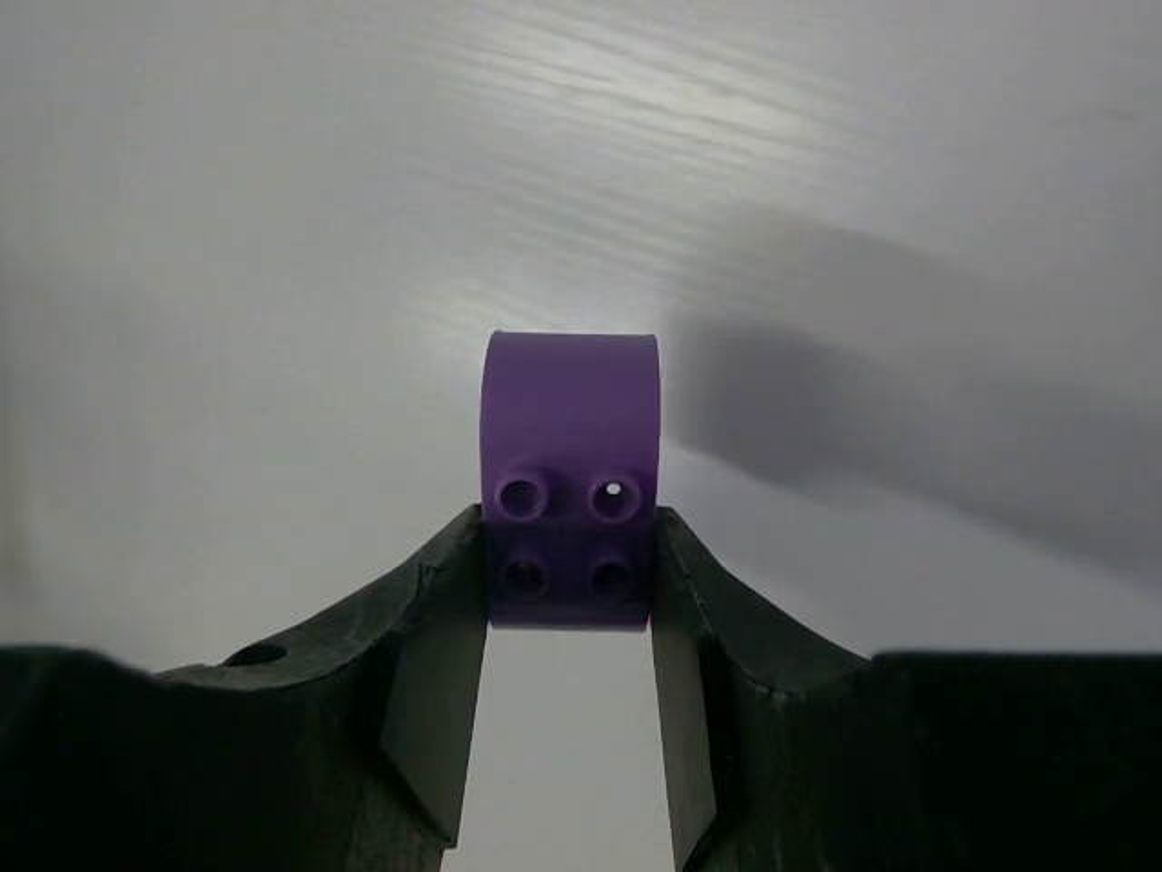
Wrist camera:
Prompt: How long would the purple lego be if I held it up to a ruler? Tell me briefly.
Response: Around 5.5 cm, longest side.

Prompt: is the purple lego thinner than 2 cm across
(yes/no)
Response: no

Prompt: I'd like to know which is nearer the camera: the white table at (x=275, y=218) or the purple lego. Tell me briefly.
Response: That would be the purple lego.

